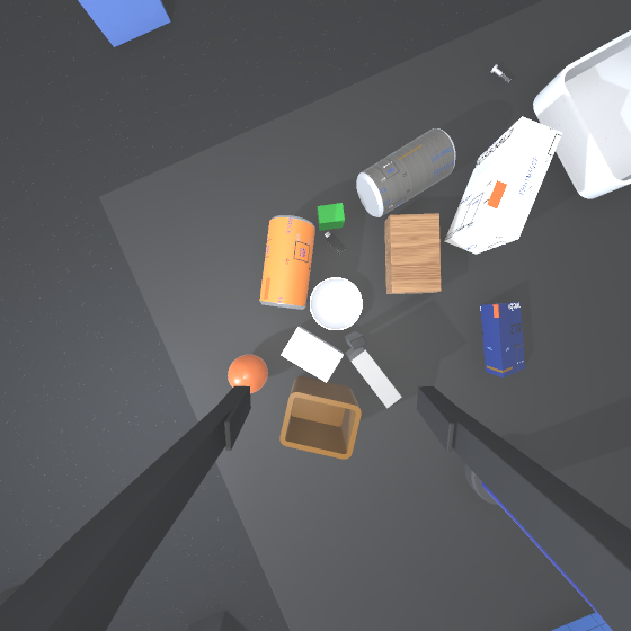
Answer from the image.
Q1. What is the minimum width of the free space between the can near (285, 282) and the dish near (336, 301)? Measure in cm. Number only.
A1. 1

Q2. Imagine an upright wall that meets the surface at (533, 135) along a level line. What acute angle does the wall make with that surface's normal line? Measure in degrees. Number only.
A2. 0

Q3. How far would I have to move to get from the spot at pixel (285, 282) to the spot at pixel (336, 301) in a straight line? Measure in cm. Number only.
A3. 10

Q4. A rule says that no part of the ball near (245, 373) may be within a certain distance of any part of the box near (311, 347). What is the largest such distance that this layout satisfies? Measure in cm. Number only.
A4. 3

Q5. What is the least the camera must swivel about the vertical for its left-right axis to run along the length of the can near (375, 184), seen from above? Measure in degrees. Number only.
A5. 31

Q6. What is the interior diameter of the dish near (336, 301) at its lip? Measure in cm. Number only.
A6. 8

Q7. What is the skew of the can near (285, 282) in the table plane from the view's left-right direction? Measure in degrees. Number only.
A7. 83

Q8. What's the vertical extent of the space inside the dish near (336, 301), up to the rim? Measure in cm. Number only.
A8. 1

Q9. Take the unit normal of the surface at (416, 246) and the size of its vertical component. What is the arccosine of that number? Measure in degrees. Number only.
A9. 0

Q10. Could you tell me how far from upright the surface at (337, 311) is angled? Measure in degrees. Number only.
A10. 90

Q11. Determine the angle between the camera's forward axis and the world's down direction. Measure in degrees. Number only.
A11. 1

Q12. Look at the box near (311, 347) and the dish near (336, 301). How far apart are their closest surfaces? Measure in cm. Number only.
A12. 2

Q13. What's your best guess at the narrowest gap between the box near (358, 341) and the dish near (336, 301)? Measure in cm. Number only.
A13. 1

